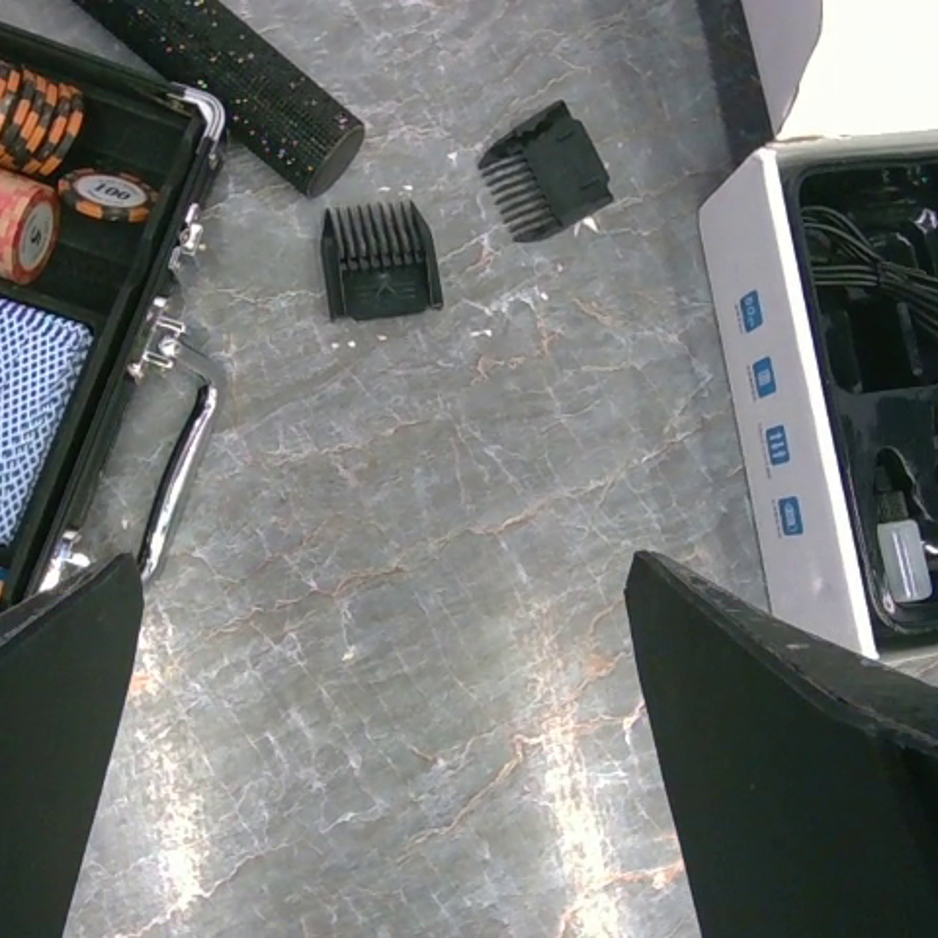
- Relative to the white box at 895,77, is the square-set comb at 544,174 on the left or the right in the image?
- left
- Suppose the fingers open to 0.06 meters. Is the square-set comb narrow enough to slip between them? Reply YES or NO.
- YES
